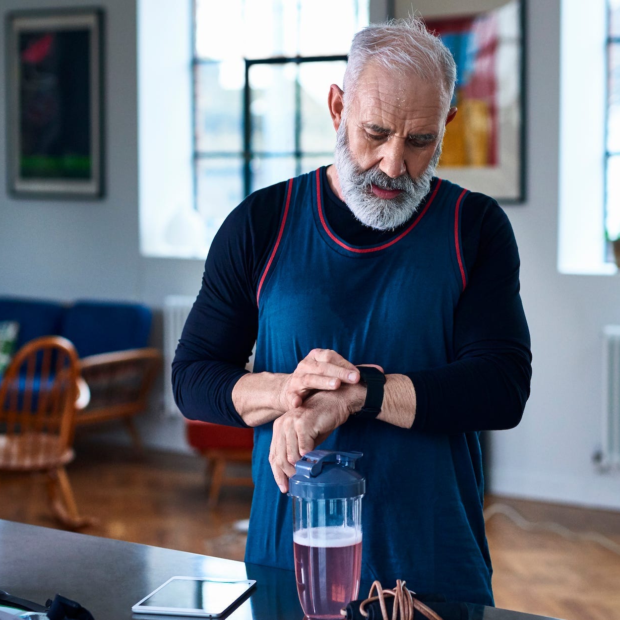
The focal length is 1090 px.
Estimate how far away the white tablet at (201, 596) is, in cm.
152.1
